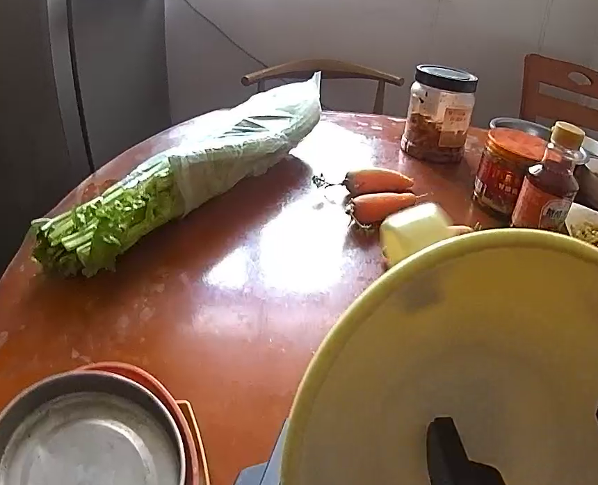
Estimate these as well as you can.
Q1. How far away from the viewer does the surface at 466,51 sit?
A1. 1274 mm

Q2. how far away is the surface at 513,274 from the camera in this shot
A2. 95 mm

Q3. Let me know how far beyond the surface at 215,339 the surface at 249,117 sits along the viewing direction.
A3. 204 mm

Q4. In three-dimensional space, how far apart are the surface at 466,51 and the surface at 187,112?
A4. 971 mm

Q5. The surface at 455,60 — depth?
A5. 1296 mm

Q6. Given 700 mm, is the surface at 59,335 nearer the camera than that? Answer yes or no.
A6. yes

